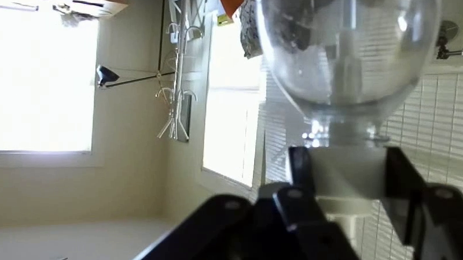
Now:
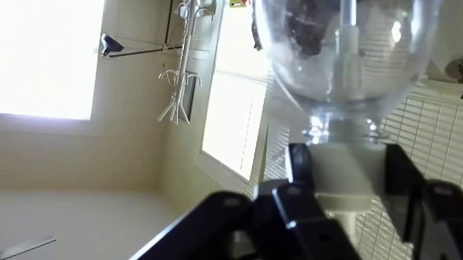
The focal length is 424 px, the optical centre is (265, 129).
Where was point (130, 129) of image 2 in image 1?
[131, 156]
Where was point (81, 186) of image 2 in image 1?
[86, 217]
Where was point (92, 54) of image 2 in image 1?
[89, 86]
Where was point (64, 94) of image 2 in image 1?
[64, 127]
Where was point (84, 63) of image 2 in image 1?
[81, 95]
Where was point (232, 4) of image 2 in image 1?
[220, 23]
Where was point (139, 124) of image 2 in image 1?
[139, 151]
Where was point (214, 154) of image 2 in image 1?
[215, 168]
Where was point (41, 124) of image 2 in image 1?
[43, 158]
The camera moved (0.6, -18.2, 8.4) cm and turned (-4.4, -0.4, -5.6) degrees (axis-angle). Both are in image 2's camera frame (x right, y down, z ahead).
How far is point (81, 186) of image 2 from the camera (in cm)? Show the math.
Same point in image 1: (86, 217)
Lens distortion: small
With the camera's turn undone = (86, 217) rotated by (4.4, 0.4, 5.6) degrees = (85, 166)
Disparity in y = 166 - 186 = -20 px
Pixels from centre = 166 - 129 = 37 px
Depth = (focal length * move down - pixels from centre * move ahead) / disparity = (424 * (-18.2) - 37 * 8.4) / (-20) = (-7716.8 - 310.8) / (-20) = -8027.6 / (-20) = 401.4 cm
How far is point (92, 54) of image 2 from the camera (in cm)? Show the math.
Same point in image 1: (89, 86)
Lens distortion: small
With the camera's turn undone = (89, 86) rotated by (4.4, 0.4, 5.6) degrees = (97, 36)
Disparity in y = 36 - 54 = -18 px
Pixels from centre = 36 - 129 = -93 px
Depth = (focal length * move down - pixels from centre * move ahead) / disparity = (424 * (-18.2) - (-93) * 8.4) / (-18) = (-7716.8 - (-781.2)) / (-18) = -6935.6 / (-18) = 385.3 cm
